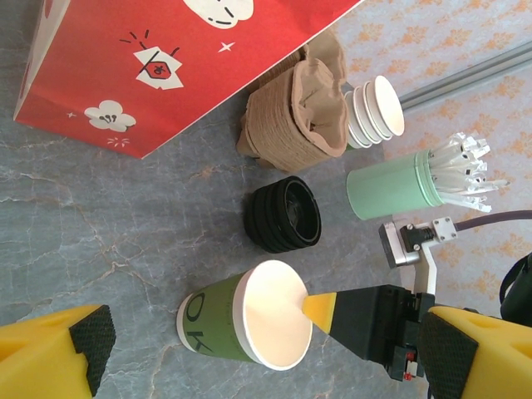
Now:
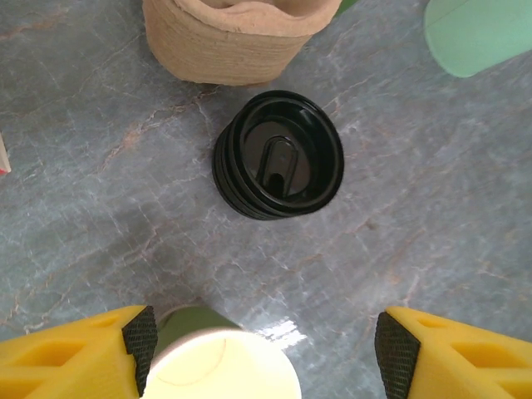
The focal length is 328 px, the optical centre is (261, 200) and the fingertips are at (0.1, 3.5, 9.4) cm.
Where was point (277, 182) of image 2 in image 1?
[291, 225]
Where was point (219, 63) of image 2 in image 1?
[285, 152]
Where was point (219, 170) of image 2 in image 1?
[258, 208]
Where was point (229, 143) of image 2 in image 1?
[278, 193]
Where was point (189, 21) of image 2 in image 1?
[294, 129]
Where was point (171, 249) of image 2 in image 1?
[208, 249]
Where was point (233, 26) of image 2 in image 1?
[312, 139]
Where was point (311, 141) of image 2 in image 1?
[305, 212]
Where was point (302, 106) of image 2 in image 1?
[307, 192]
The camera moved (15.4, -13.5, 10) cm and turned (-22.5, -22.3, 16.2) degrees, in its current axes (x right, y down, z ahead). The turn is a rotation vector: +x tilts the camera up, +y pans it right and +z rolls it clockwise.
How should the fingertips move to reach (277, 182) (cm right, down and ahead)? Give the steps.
In image 1: (291, 225)
Lens distortion: small
With the camera's turn undone = (291, 225) rotated by (22.5, 22.3, -16.2) degrees = (425, 55)
Disparity in x = 425 - 277 = 148 px
Pixels from centre = 425 - 261 = 164 px
Depth = (focal length · move right - pixels from centre · move ahead) / disparity = (328 · 15.4 - 164 · 10) / 148 = (5051.2 - 1640) / 148 = 3411.2 / 148 = 23.0 cm
Right of the camera = (x - centre x) · depth / focal length = (277 - 261) · 23.0 / 328 = 1.1 cm
Down from the camera = (y - centre y) · depth / focal length = (182 - 200) · 23.0 / 328 = -1.3 cm
Offset = (right, down, depth) - fingertips = (1.1, -1.3, 23.0) - (0.1, 3.5, 9.4) = (1.0, -4.8, 13.6) cm
Would the fingertips close on that exact spot? no
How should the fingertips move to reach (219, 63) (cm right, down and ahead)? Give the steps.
In image 1: (285, 152)
Lens distortion: small
With the camera's turn undone = (285, 152) rotated by (22.5, 22.3, -16.2) degrees = (399, -39)
Disparity in x = 399 - 219 = 180 px
Pixels from centre = 399 - 261 = 138 px
Depth = (focal length · move right - pixels from centre · move ahead) / disparity = (328 · 15.4 - 138 · 10) / 180 = (5051.2 - 1380) / 180 = 3671.2 / 180 = 20.4 cm
Right of the camera = (x - centre x) · depth / focal length = (219 - 261) · 20.4 / 328 = -2.6 cm
Down from the camera = (y - centre y) · depth / focal length = (63 - 200) · 20.4 / 328 = -8.5 cm
Offset = (right, down, depth) - fingertips = (-2.6, -8.5, 20.4) - (0.1, 3.5, 9.4) = (-2.7, -12.0, 11.0) cm
Would the fingertips close on that exact spot? no
